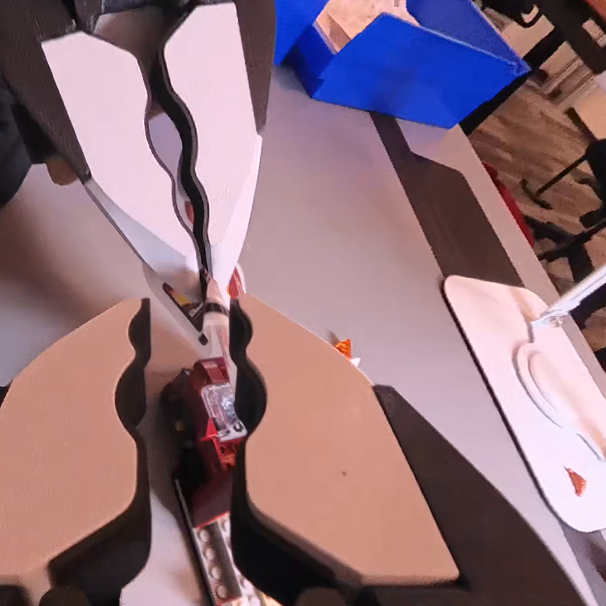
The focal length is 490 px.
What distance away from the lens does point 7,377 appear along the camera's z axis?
203 millimetres

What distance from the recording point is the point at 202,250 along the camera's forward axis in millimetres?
167

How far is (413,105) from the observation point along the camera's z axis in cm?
65.0

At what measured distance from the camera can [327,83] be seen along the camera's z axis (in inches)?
21.36

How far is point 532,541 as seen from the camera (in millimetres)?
74

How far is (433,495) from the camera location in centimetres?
7.8

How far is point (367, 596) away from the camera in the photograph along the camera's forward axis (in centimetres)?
6.3
